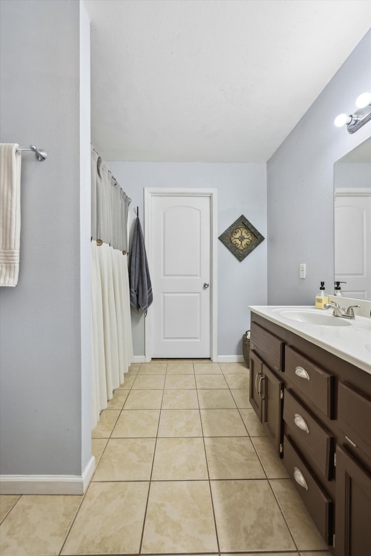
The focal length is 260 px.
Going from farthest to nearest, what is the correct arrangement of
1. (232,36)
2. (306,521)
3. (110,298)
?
(110,298) → (232,36) → (306,521)

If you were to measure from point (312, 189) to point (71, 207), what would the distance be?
1.73 metres

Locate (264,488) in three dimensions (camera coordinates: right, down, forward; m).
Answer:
(0.38, 1.03, 1.25)

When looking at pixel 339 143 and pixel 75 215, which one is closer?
pixel 75 215

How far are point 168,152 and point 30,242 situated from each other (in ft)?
6.47

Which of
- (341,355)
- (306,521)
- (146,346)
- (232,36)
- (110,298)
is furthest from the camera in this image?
(146,346)

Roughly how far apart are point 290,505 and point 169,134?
272 centimetres

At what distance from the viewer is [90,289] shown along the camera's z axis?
1.49m

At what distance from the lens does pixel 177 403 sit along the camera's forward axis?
2.05 m

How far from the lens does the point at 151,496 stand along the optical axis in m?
1.20

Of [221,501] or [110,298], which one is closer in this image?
[221,501]

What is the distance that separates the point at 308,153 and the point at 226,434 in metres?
2.14

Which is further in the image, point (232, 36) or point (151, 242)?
point (151, 242)

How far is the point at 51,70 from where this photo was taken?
1200 millimetres

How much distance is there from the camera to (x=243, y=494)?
3.98 ft

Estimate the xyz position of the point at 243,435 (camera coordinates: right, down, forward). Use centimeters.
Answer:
(37, 102, 166)

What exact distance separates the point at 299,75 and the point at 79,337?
209 centimetres

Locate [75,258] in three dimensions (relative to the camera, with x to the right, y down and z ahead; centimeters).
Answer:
(-53, -10, 123)

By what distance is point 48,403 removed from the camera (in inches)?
48.3

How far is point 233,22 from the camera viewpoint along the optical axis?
1338 mm

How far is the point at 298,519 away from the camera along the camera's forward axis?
1092 mm

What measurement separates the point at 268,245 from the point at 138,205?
156 cm

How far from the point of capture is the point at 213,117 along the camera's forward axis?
2131 millimetres
